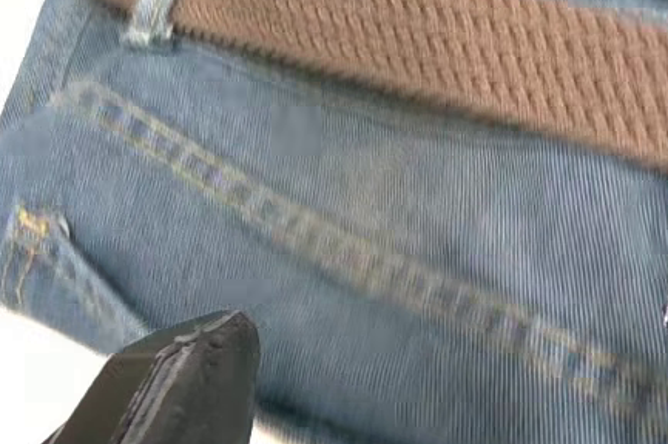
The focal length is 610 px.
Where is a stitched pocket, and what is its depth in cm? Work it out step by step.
Location: (47, 282)
Edges: (6, 227), (101, 350)
Apparent size = sqrt((101 - 6)**2 + (350 - 227)**2) = 155 px
True size ~ 3.5 cm
Distance from the camera = focal length * true size / apparent size = 610 * 3.5 / 155 = 13.8 cm
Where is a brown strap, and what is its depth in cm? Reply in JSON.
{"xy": [613, 82], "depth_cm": 11.6}
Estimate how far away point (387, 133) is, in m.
0.130
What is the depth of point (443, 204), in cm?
12.3
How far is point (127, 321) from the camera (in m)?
0.129
